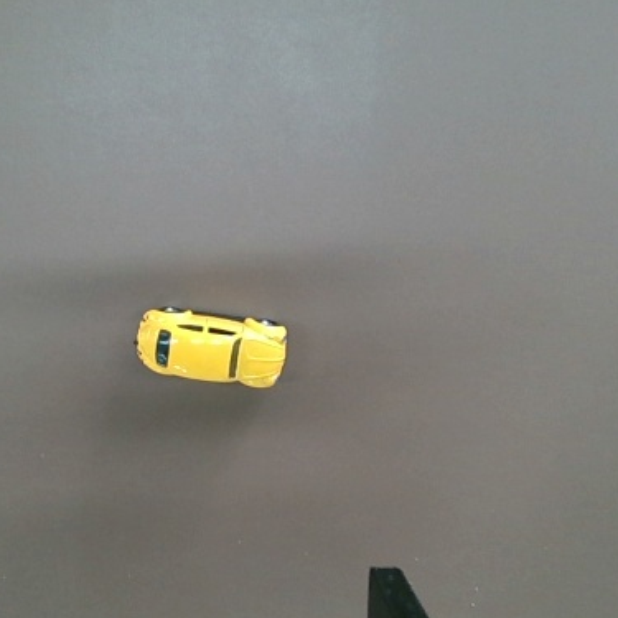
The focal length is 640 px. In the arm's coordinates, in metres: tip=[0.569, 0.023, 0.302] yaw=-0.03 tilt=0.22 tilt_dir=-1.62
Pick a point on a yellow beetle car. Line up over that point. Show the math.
Yellow beetle car: at (196, 345)
Going straight down, the gripper lands at: (208, 297)
Offset right in the image ≈ -0.007 m
Offset up in the image ≈ -0.024 m
Image right, in the arm's axes = (cos(yaw), sin(yaw)) = (cos(-0.03), sin(-0.03)) = (1.000, -0.030)
Image up, in the arm's axes = (-sin(yaw), cos(yaw)) = (0.030, 1.000)
Move = offset right × image right + offset up × image up = -0.007 × (1.000, -0.030) + (-0.024) × (0.030, 1.000) = (-0.008, -0.024) m
Goal = tip + move = (0.569, 0.023) + (-0.008, -0.024) = (0.561, -0.001) m
Distance to move = √((-0.008)² + (-0.024)²) = 0.025 m
Lined up before the move (within 0.02 m)? 0.025 ≥ 0.02, so no
